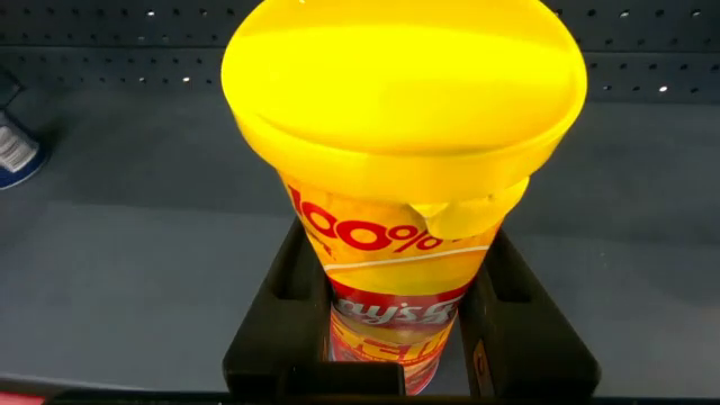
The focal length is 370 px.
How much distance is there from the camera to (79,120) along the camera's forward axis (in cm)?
36.9

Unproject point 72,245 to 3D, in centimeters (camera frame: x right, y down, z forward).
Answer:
(-21.8, 3.1, 27.9)

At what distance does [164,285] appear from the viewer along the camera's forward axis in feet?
0.840

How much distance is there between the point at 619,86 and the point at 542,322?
13.92 inches

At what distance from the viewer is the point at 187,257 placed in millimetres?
269

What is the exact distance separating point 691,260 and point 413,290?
0.279 metres

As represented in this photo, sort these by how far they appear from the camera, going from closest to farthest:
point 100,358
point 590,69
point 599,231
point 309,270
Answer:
point 309,270
point 100,358
point 599,231
point 590,69

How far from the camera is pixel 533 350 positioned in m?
0.070

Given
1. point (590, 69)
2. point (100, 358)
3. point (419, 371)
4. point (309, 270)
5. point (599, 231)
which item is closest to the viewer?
point (309, 270)

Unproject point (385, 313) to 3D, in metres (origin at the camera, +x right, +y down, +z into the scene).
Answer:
(0.006, 0.026, 0.090)

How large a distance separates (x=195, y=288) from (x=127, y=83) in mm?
264

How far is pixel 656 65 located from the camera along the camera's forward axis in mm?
317

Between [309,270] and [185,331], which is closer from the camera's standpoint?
[309,270]

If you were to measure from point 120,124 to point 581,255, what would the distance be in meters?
0.422

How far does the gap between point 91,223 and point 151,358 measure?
5.28 inches

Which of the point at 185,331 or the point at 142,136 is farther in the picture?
the point at 142,136

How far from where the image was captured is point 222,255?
26.8 cm

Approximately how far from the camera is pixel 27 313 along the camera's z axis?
24.8 cm

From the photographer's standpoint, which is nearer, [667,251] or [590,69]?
[667,251]

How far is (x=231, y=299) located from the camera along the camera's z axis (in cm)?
24.8

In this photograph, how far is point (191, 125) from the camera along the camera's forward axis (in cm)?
35.7

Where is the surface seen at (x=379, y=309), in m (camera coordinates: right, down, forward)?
(0.005, 0.025, 0.088)

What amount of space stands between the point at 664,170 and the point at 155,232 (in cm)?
41.2
